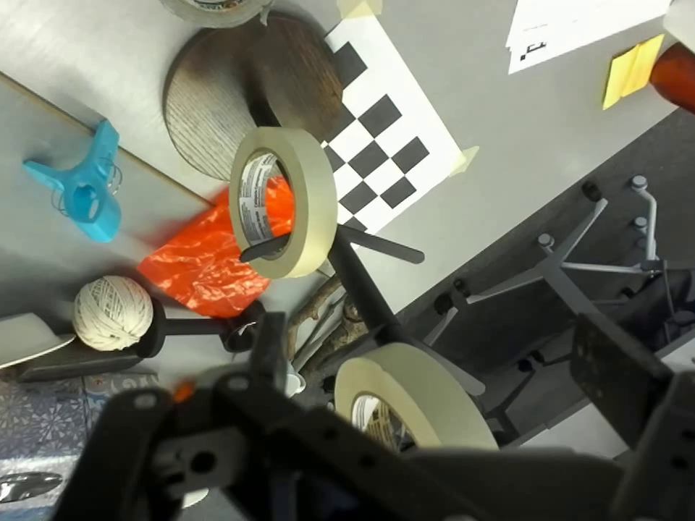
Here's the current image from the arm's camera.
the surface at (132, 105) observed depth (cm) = 45.6
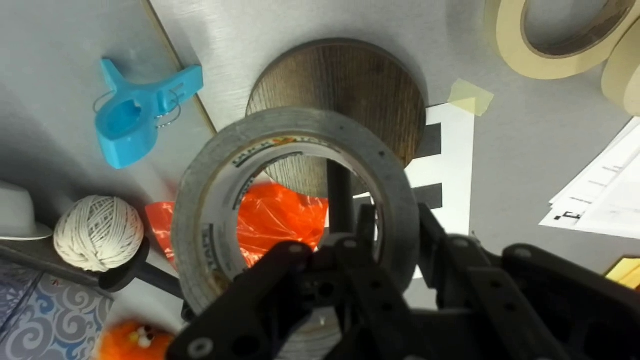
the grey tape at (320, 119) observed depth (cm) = 14.7
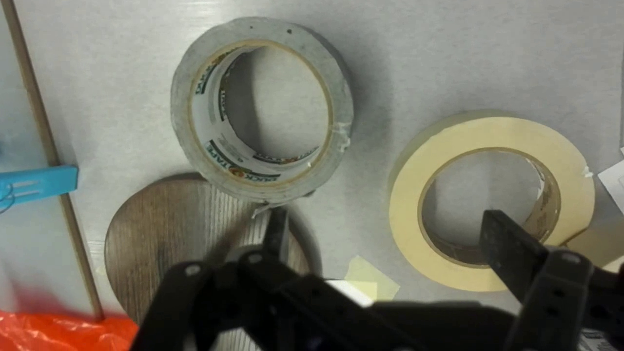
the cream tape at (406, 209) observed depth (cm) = 22.2
